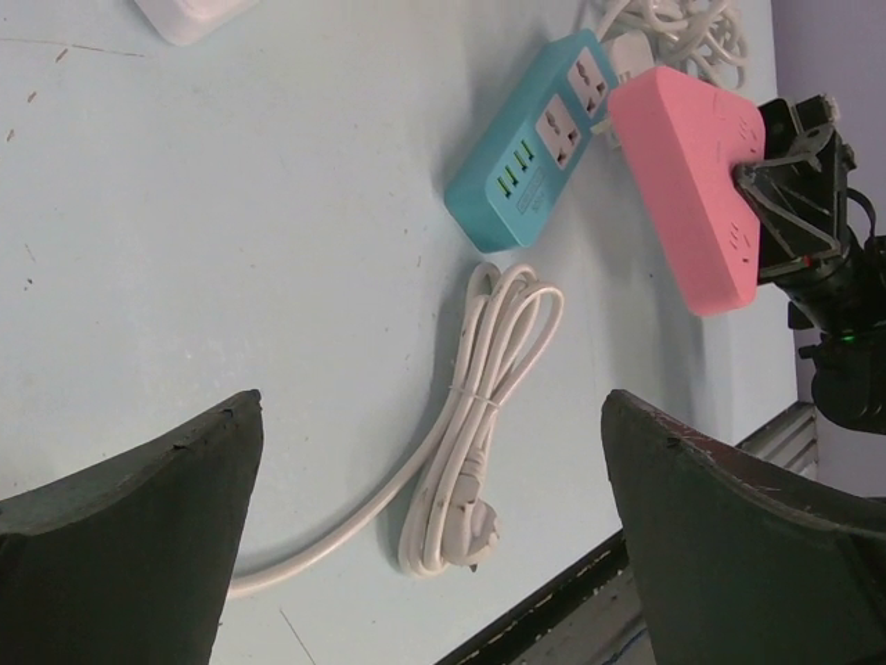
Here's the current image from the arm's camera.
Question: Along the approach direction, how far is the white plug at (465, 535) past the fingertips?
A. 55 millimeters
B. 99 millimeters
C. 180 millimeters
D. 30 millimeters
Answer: D

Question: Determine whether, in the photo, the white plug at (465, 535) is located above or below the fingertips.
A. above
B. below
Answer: B

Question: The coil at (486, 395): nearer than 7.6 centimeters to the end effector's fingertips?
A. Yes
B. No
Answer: B

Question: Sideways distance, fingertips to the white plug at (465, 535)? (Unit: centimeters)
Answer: 1.5 centimeters to the right

